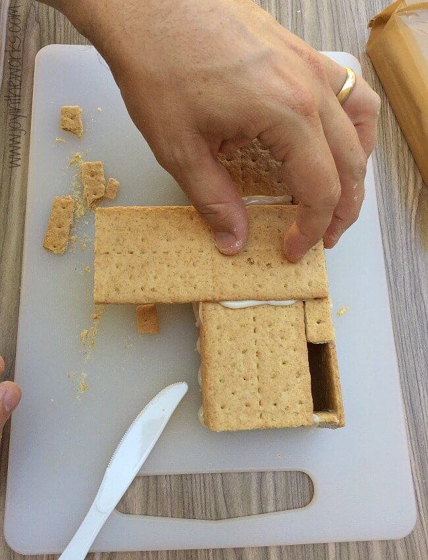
Query: Measure the width of the broken cracker piece at [59, 225] from the image. Give it in mm.
Result: I'd say 14 mm.
Query: How far does the cutting board handle hole extend at its longest in mm?
Result: That's around 110 mm.
Query: What distance separates the cutting board handle hole at [217, 494] from the white cutting board at [166, 358] in mm?
Result: About 83 mm apart.
Query: What depth does the camera see the gold wedding ring at in mm?
Result: Somewhere near 340 mm.
Query: What is the real-world size of the gold wedding ring at its longest in mm?
Result: 20 mm end to end.
Query: how wide would u say the white cutting board is
Give it in mm.
Result: I'd estimate 278 mm.
Query: What is the true length of the graham cracker at [197, 261], not its size in pixels in mm?
Result: 125 mm.
Query: Before I do anything, I need to know how wide the graham cracker at [197, 261] is. Give it in mm.
Result: roughly 47 mm
